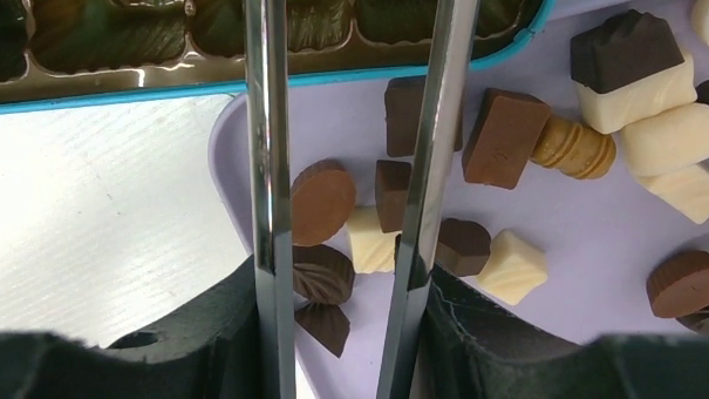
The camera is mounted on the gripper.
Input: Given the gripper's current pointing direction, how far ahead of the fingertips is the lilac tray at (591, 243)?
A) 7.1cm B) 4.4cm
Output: B
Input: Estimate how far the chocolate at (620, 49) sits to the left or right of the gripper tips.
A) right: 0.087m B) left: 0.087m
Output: A
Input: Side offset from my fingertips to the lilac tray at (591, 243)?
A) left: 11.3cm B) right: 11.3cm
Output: B
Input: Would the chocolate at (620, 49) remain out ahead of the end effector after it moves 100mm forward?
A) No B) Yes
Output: A
